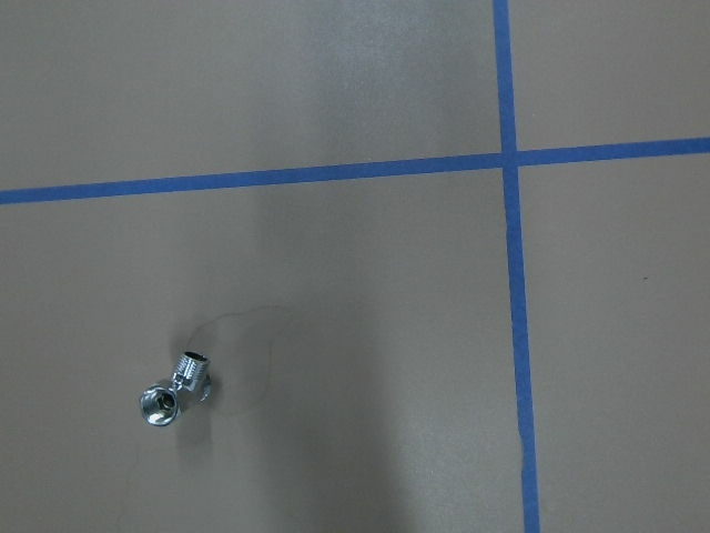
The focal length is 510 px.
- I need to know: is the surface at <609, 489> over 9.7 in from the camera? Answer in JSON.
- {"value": true}
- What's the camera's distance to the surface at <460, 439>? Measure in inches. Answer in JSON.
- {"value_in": 13.6}
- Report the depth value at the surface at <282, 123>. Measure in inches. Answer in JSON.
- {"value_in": 14.1}
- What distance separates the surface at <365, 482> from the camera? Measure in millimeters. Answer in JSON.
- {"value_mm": 350}
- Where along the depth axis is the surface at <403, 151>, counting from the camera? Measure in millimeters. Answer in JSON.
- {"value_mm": 352}
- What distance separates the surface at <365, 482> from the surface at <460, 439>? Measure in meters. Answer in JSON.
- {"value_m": 0.072}
